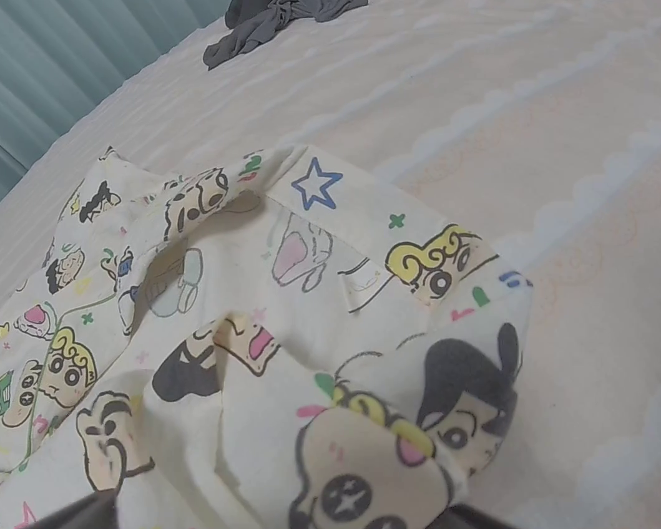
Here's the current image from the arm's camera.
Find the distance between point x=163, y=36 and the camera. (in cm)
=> 112.2
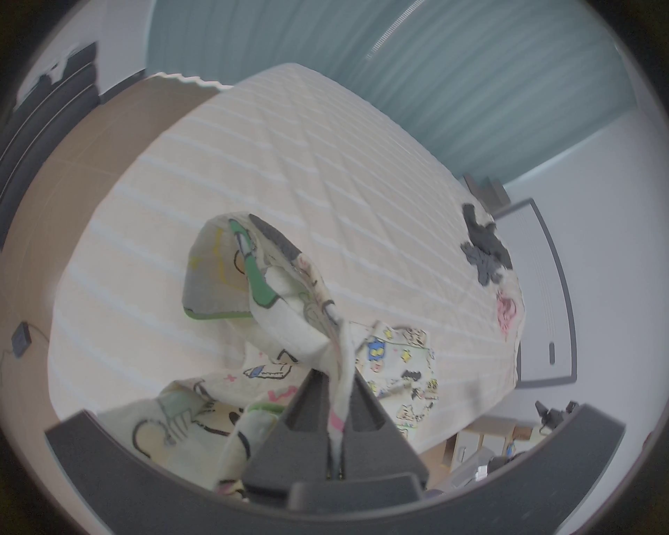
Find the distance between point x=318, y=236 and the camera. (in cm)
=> 33.7
